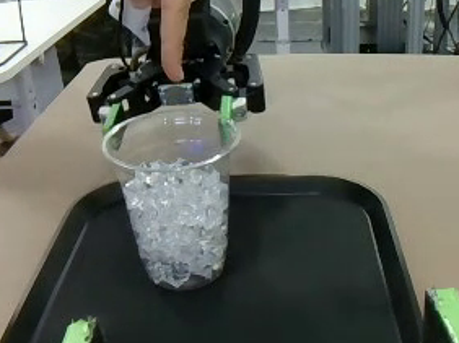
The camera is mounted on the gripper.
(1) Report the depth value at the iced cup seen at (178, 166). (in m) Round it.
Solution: Its depth is about 0.36 m.
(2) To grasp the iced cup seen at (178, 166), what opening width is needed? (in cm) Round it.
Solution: Maybe 7 cm.
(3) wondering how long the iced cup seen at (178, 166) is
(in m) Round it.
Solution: around 0.13 m
